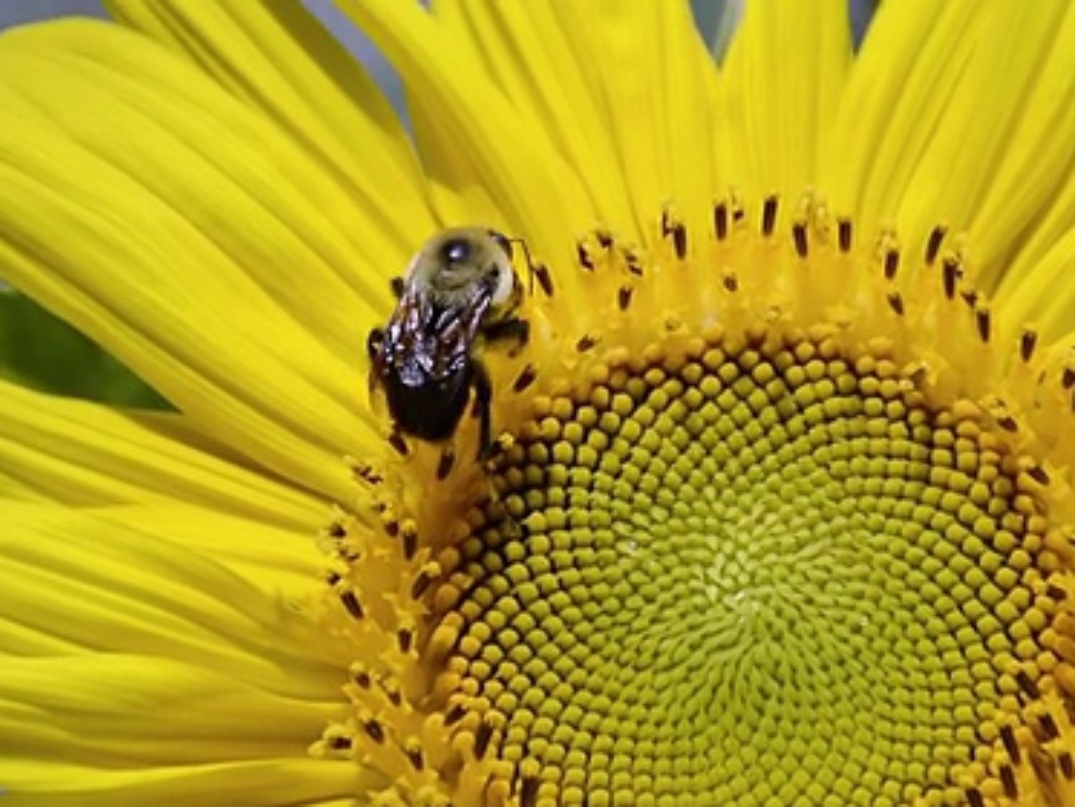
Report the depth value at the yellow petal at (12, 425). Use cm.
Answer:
26.7 centimeters.
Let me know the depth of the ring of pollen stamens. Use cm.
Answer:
26.6 centimeters.
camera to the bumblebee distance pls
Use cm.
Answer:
26.1 centimeters.
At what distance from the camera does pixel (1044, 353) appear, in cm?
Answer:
27.2 centimeters.
